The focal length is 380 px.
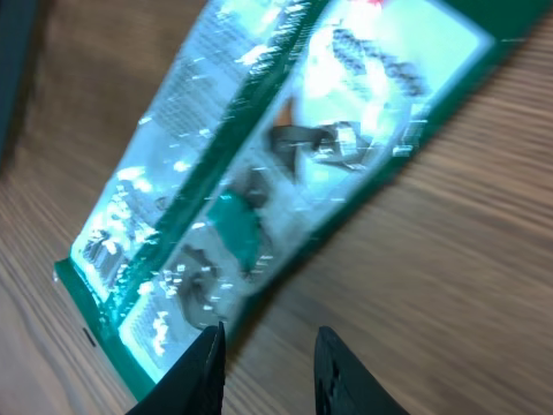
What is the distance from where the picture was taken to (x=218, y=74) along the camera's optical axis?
19.2 centimetres

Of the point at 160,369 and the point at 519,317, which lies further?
the point at 160,369

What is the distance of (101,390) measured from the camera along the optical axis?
0.860 ft

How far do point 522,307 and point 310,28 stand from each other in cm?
13.8

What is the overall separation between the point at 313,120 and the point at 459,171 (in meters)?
0.062

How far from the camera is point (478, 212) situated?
0.461 ft

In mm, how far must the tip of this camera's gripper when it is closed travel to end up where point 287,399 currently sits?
106

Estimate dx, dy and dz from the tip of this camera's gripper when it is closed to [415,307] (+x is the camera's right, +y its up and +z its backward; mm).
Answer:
(58, -6, -57)

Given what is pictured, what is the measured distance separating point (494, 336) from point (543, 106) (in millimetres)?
83

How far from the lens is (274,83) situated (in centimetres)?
17.3

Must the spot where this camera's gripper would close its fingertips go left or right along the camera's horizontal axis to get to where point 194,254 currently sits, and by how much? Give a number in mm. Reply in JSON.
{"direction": "left", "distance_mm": 42}

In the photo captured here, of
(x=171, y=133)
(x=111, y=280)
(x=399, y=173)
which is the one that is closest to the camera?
(x=399, y=173)

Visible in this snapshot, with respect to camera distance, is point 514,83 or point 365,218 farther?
point 365,218

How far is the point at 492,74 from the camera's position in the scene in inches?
5.46

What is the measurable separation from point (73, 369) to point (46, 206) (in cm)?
13.2

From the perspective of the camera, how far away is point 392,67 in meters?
0.145

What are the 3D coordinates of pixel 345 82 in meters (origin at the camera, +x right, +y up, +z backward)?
(0.028, 0.052, -0.155)

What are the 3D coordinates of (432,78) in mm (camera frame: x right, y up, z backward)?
(58, 48, -138)

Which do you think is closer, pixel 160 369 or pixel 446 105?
pixel 446 105

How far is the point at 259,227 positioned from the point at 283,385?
80mm

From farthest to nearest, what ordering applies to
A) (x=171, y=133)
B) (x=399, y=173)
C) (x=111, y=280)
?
(x=111, y=280) > (x=171, y=133) > (x=399, y=173)

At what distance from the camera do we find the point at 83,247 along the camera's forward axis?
9.96 inches

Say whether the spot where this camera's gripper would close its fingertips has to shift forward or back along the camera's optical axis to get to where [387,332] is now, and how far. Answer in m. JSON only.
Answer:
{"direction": "forward", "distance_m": 0.063}

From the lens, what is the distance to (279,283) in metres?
0.186

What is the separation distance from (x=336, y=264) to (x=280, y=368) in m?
0.061

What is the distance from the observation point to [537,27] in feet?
0.433

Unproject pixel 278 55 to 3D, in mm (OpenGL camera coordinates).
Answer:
(1, 70, -172)
